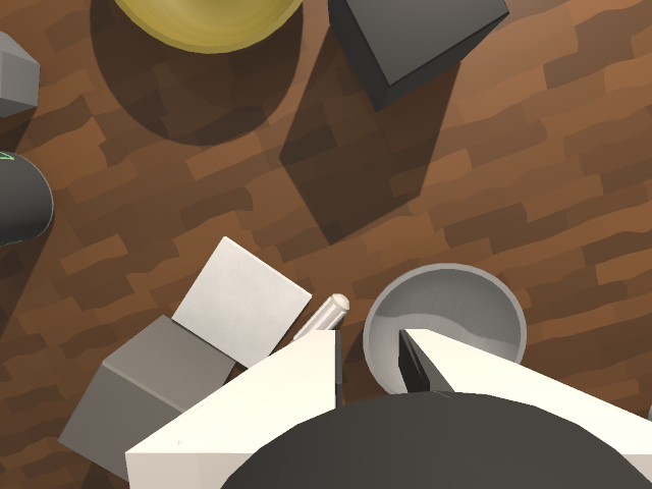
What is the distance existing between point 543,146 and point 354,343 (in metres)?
0.155

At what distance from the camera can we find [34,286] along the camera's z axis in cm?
20.7

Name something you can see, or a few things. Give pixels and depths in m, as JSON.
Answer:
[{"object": "tile", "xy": [240, 304], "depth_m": 0.197}, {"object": "bowl", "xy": [443, 311], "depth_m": 0.192}, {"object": "cube", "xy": [409, 40], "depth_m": 0.123}]

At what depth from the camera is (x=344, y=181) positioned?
184mm

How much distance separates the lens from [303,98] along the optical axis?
0.577ft

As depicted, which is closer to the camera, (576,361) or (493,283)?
(493,283)

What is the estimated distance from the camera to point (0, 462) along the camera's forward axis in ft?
0.779

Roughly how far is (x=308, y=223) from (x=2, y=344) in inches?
8.76

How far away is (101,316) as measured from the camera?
20.9 cm

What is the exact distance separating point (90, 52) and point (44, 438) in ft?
0.850

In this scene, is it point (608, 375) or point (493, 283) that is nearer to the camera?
point (493, 283)

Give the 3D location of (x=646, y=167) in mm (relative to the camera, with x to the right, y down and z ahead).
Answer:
(172, -41, 174)

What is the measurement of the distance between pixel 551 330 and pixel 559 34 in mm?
162

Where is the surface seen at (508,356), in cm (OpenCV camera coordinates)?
(10.0, 6.1, 17.8)

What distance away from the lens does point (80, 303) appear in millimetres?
208

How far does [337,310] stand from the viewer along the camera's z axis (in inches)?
7.30

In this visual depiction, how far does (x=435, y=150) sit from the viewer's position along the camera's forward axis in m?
0.178
